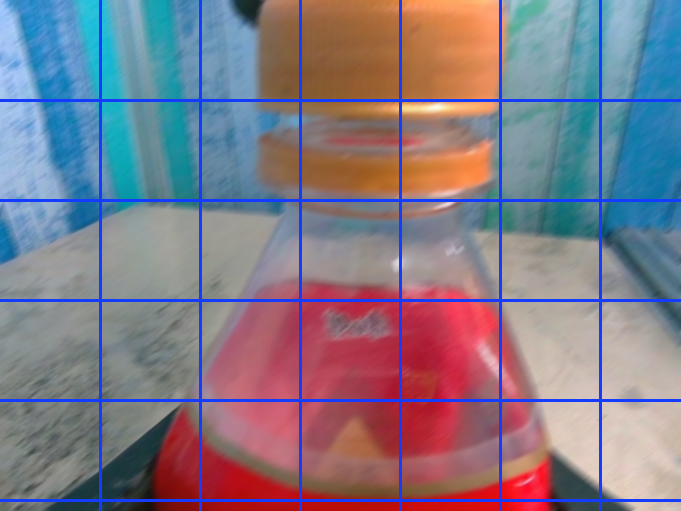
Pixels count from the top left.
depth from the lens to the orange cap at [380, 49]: 5 centimetres
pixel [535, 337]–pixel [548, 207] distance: 33 centimetres
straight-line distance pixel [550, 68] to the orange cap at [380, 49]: 64 centimetres
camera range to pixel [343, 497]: 5 centimetres
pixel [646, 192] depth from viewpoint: 62 centimetres
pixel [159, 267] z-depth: 53 centimetres
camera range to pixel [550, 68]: 59 centimetres
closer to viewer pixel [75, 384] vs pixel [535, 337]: pixel [75, 384]
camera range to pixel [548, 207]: 66 centimetres
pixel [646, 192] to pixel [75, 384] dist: 70 centimetres
